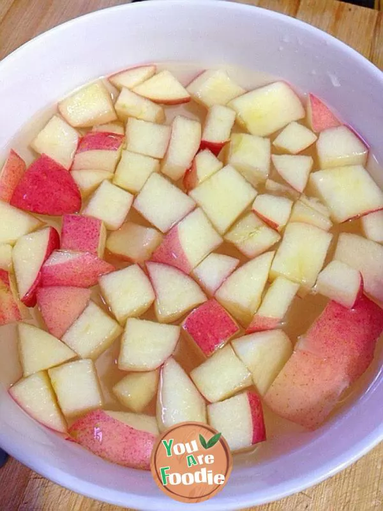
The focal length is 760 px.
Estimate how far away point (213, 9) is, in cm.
36.1
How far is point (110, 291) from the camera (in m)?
0.323
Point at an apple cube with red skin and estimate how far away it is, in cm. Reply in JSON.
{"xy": [117, 436], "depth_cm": 29.2}
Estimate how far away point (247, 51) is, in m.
0.382
